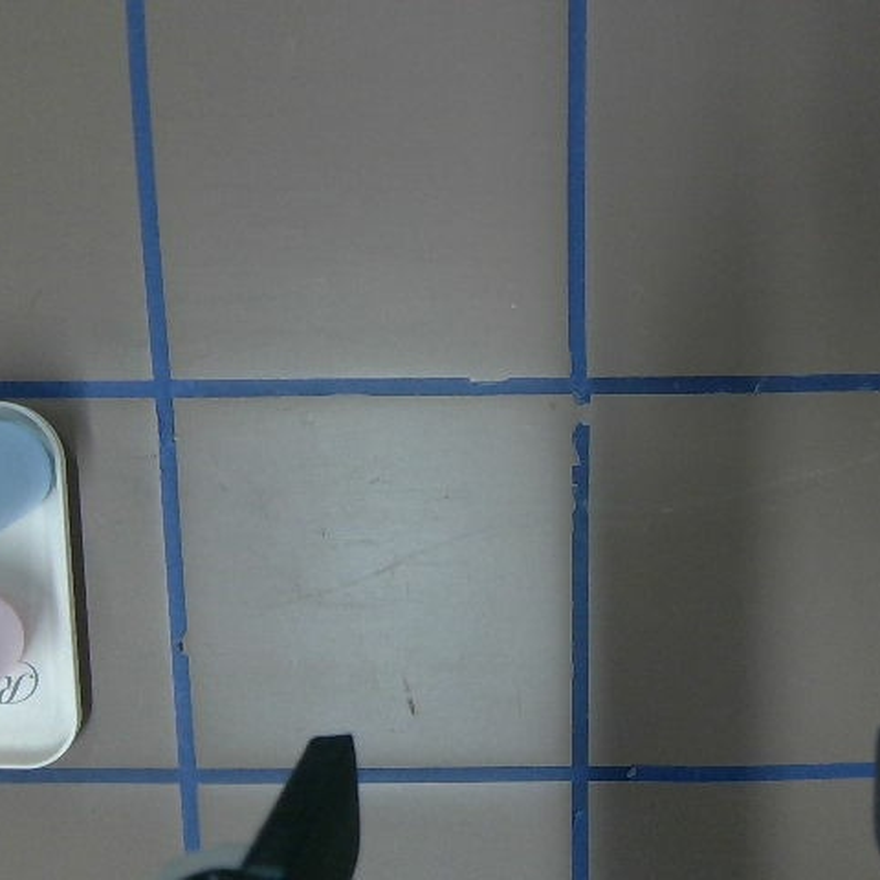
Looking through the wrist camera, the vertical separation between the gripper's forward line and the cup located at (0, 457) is 18 millimeters up.
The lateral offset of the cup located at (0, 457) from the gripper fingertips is 301 millimeters to the left.
